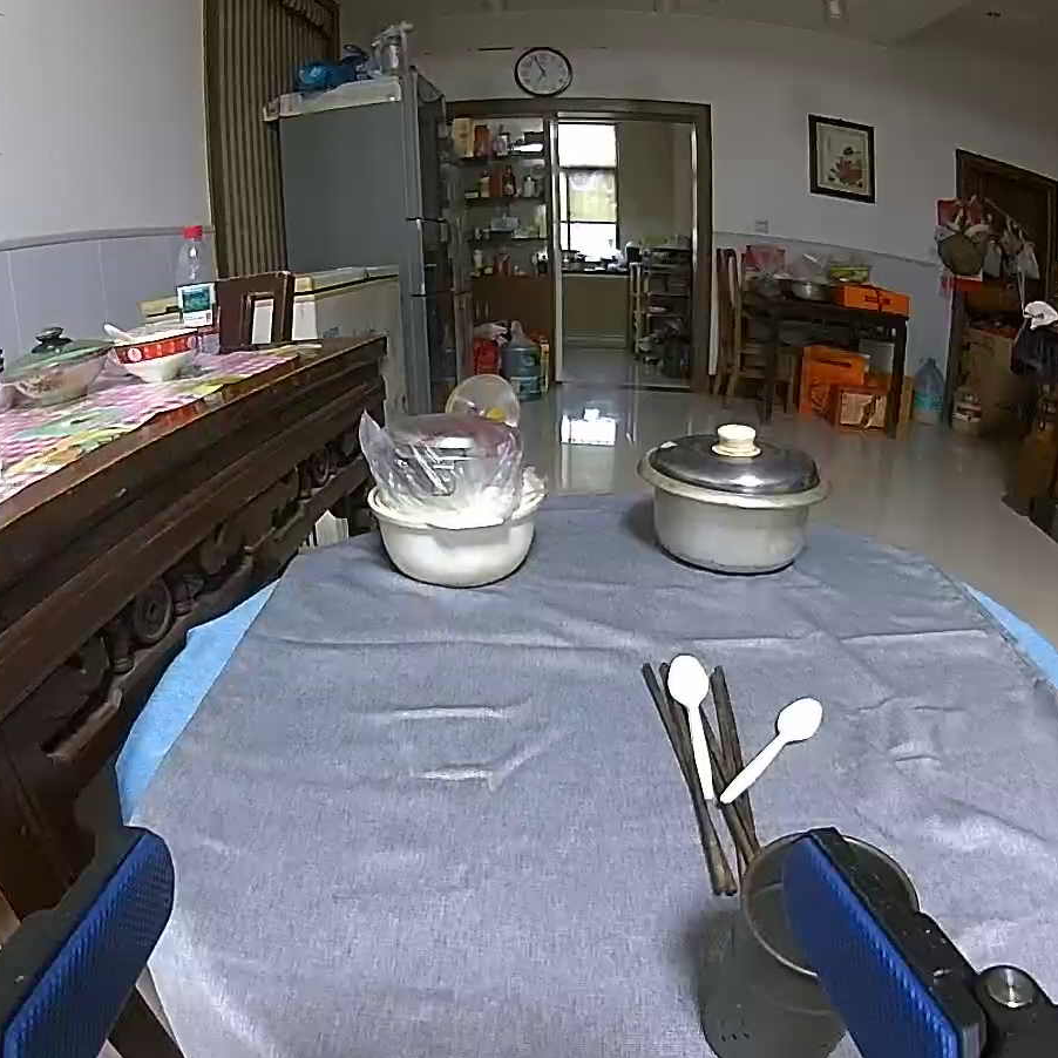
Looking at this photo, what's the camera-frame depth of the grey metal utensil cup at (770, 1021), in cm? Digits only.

25

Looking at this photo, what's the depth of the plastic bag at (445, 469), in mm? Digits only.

670

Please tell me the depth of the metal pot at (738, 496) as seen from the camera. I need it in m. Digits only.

0.69

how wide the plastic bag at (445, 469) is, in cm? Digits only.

15

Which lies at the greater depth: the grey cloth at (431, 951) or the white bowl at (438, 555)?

white bowl

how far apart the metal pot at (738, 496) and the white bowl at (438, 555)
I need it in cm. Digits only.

31

